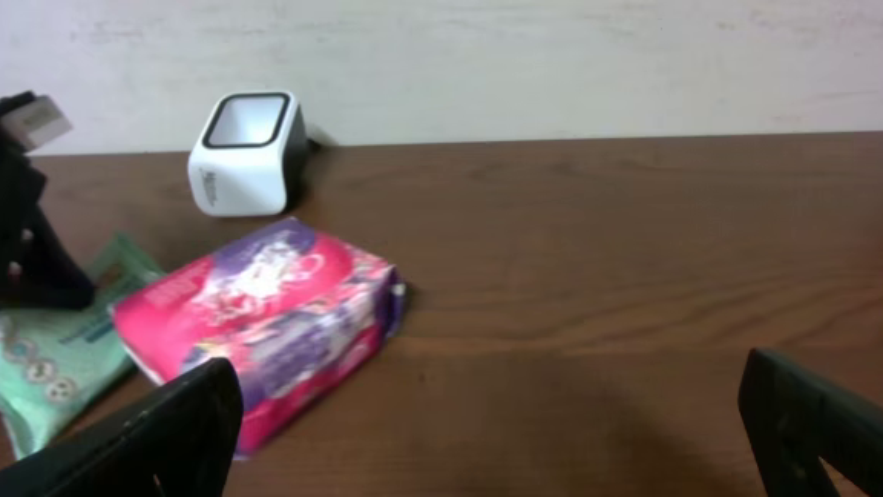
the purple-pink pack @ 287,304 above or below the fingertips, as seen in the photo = above
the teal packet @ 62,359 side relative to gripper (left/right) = left
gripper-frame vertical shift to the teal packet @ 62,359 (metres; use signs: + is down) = 0.113
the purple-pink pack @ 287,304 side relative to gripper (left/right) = left
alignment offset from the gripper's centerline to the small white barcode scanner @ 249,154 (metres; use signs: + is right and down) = [-0.211, 0.060]
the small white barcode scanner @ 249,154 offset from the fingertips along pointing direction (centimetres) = 35.4
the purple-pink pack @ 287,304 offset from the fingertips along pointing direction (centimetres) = 16.5
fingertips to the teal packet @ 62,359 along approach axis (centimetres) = 14.2
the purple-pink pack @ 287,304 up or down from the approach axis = down
